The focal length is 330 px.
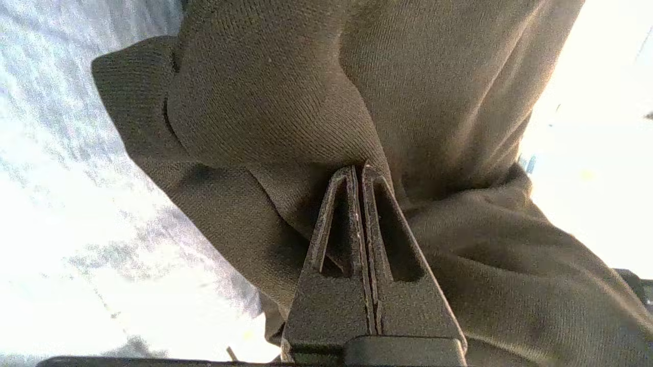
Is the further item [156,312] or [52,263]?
[156,312]

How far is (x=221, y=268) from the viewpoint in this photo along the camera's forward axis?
20.3 centimetres

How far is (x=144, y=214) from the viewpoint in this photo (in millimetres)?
151

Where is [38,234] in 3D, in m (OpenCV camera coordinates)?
(-0.107, 0.017, 0.122)

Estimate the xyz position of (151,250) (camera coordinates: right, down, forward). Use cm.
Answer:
(-8.6, 3.0, 16.1)

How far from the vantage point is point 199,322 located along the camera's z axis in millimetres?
208

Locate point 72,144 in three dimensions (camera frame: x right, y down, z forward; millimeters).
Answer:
(-93, -16, 120)

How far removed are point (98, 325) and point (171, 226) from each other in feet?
0.18

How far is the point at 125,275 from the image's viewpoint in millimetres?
154

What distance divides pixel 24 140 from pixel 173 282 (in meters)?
0.10

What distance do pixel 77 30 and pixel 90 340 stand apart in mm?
133

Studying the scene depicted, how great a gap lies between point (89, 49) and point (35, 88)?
21 millimetres

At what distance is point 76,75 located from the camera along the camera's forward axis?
0.372ft

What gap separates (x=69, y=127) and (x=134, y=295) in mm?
88

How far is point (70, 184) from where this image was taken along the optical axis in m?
0.12

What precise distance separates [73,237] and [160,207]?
0.04 metres

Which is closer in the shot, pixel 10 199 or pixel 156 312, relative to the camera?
pixel 10 199

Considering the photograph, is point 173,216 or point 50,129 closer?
point 50,129

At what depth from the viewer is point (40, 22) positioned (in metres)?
0.10

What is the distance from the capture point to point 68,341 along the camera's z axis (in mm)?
144

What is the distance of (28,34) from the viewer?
10.2 cm
